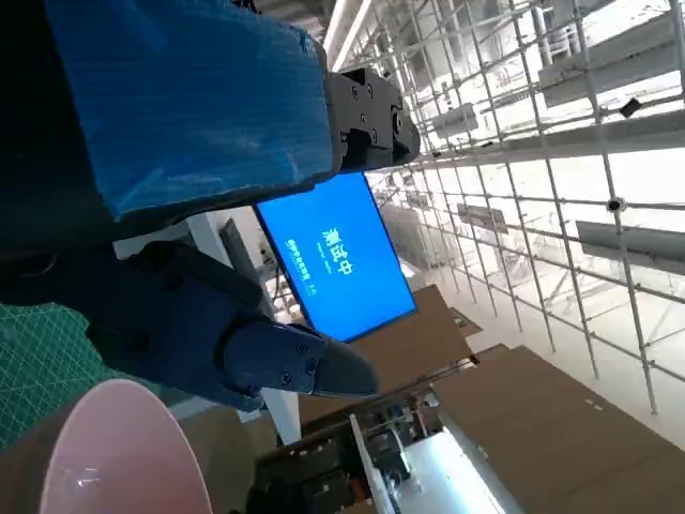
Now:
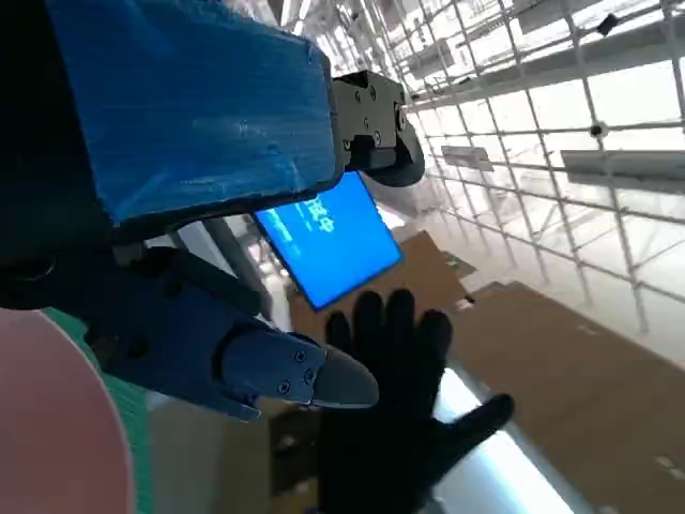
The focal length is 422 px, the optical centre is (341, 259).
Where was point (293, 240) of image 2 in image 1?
[311, 278]
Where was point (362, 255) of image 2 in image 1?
[377, 301]
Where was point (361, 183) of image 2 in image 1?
[383, 230]
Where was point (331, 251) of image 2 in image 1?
[346, 293]
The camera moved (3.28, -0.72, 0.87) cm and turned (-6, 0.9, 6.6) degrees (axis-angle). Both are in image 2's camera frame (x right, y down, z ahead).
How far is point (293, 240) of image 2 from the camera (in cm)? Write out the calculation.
Match in image 1: (311, 278)
Lens distortion: small
Corrected for the turn = (311, 278) rotated by (6, -0.9, -6.6) degrees = (304, 238)
Disparity in x = 304 − 293 = 11 px
Pixels from centre = 304 − 341 = -37 px
Depth = (focal length × move right − pixels from centre × move ahead) / disparity = (422 × 3.28 − (-37) × 0.87) / 11 = (1384.16 − (-32.19)) / 11 = 1416.35 / 11 = 128.8 cm
